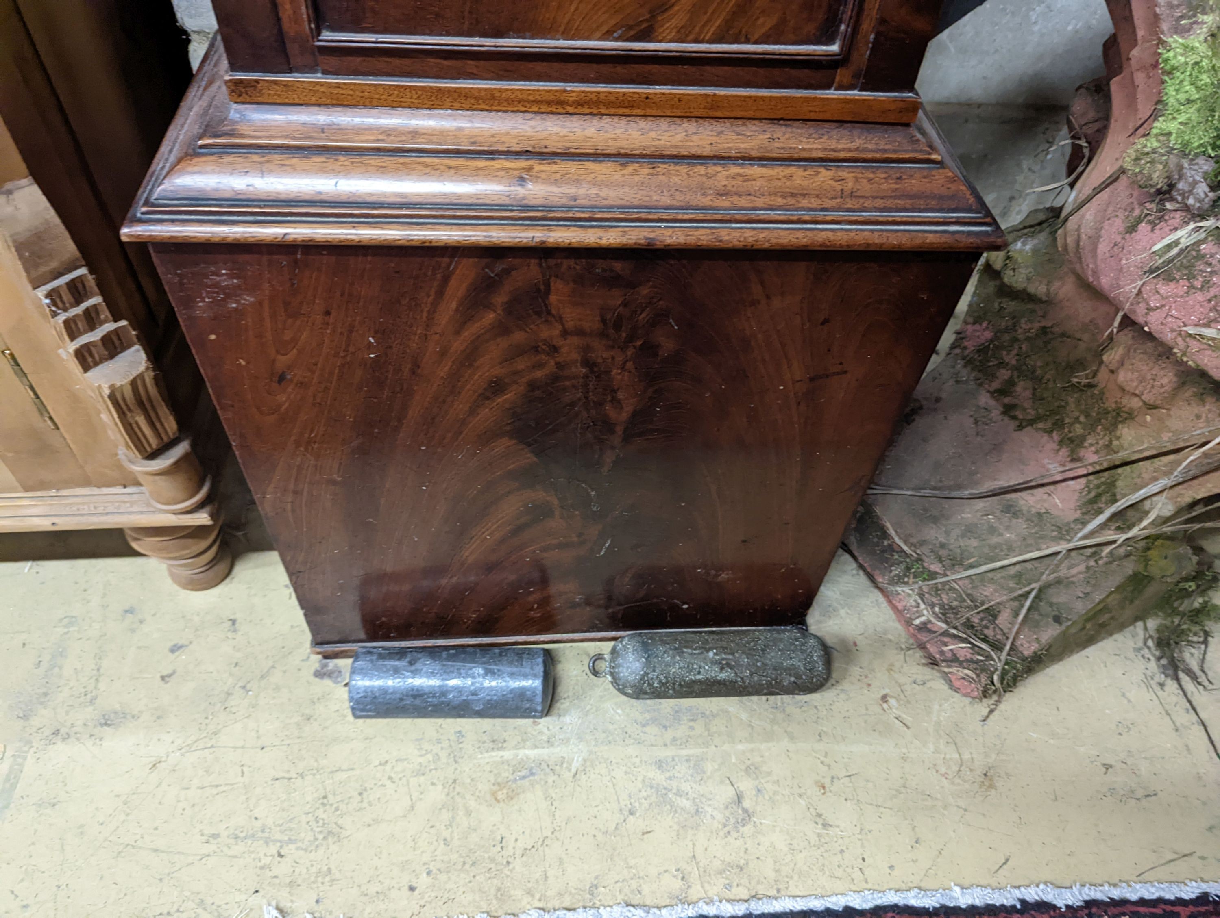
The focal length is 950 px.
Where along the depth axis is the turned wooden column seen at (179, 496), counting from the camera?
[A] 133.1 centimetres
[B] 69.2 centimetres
B
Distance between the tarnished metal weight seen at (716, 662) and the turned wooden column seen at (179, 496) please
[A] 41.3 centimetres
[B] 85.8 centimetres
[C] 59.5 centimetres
A
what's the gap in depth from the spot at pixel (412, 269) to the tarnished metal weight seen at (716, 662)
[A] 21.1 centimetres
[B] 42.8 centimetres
A
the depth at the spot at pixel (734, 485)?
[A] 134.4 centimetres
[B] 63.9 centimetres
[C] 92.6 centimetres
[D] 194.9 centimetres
B
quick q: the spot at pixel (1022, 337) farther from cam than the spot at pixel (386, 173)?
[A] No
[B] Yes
B
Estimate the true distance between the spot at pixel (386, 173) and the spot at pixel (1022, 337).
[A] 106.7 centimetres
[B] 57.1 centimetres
B
